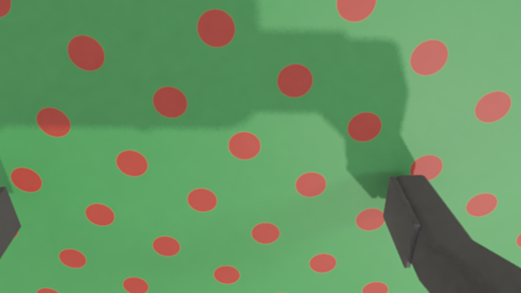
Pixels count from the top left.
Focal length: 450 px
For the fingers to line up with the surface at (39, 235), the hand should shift 5.0 centimetres left.
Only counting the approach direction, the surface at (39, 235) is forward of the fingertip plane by 0.9 centimetres.
